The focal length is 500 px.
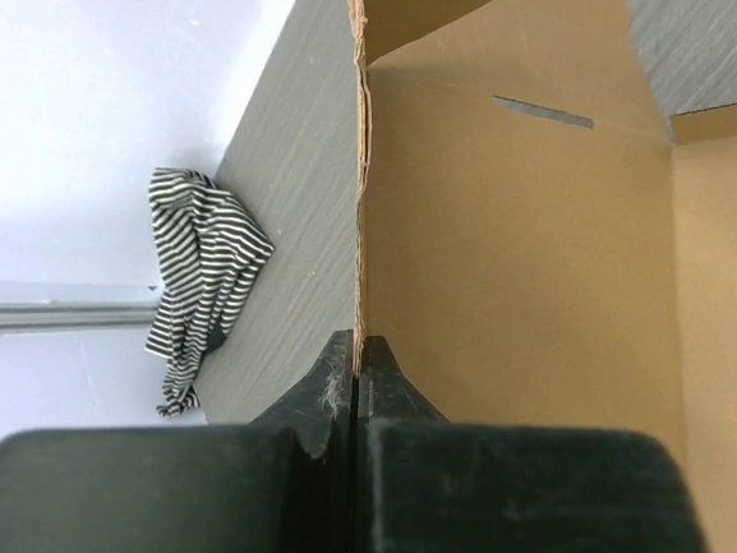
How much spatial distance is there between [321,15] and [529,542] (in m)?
0.531

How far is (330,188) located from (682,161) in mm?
293

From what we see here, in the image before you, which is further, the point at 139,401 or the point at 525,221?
the point at 139,401

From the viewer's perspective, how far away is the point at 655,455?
34 millimetres

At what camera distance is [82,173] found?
56.4 cm

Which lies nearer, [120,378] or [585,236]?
[585,236]

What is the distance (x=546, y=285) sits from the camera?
0.221 m

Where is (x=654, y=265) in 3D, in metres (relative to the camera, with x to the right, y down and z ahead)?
(0.141, -0.006, 0.248)

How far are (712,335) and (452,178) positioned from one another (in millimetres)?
147

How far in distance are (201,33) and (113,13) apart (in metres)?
0.085

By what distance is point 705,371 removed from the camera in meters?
0.238

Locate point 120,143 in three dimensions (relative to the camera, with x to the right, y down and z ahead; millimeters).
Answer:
(-282, -151, 561)

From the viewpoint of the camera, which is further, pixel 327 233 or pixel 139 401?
pixel 139 401

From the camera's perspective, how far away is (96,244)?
642 millimetres

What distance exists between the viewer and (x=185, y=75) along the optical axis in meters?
0.544

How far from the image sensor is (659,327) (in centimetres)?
24.5

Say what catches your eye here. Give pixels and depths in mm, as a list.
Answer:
- dark cloth (202, 275): 567 mm

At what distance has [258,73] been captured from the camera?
56.8 centimetres
